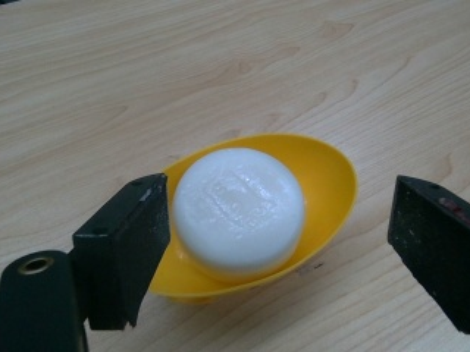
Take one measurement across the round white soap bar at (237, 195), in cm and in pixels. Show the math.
Real size ≈ 6.4 cm
Edges: (237, 148), (237, 279)
Size in pixels = 279 − 148 = 131 px
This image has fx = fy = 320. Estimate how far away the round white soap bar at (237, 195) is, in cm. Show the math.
Depth = focal length × real size / size in pixels = 320 × 6.4 / 131 = 15.6 cm
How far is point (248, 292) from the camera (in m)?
0.190
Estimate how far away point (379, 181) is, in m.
0.231
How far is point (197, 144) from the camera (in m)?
0.239
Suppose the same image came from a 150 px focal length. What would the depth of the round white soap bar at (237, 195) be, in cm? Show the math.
Depth = focal length × real size / size in pixels = 150 × 6.4 / 131 = 7.3 cm
